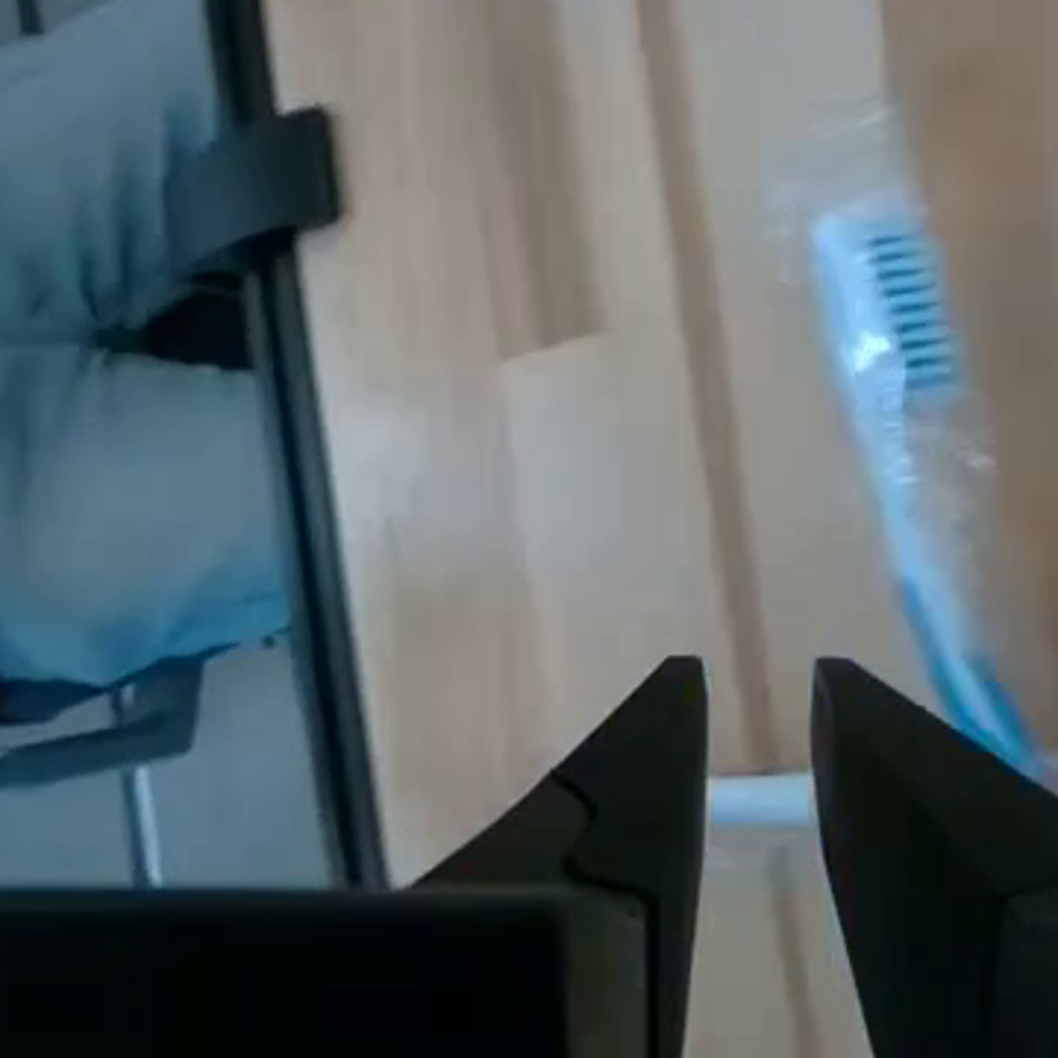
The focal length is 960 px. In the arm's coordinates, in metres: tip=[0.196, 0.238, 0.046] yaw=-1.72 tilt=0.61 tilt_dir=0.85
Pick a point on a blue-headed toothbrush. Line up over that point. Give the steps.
Blue-headed toothbrush: pixel (906, 468)
Spot straight below the gripper: (902, 634)
Error right in the picture ≈ -0.001 m
Error up in the picture ≈ 0.027 m
Picture right, in the arm's axes = (cos(yaw), sin(yaw)) = (cos(-1.72), sin(-1.72)) = (-0.149, -0.989)
Picture up, in the arm's axes = (-sin(yaw), cos(yaw)) = (0.989, -0.149)
Move = error right · picture right + error up · picture up = -0.001 · (-0.149, -0.989) + 0.027 · (0.989, -0.149) = (0.027, -0.003) m
Goal = tip + move = (0.196, 0.238) + (0.027, -0.003) = (0.223, 0.235) m
Distance to move = √(0.027² + (-0.003)²) = 0.027 m
Lined up before moving (within 0.02 m)? 0.027 ≥ 0.02, so no
